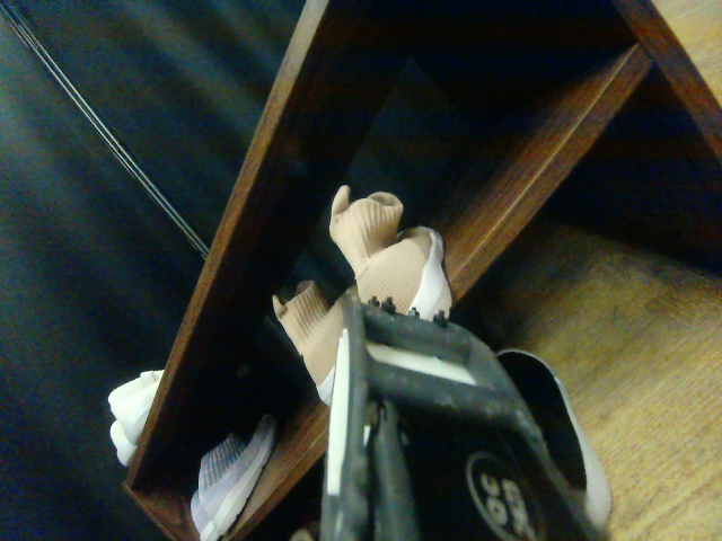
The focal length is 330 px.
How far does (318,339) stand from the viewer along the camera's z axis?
0.22m

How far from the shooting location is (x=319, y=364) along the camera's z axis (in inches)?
8.76
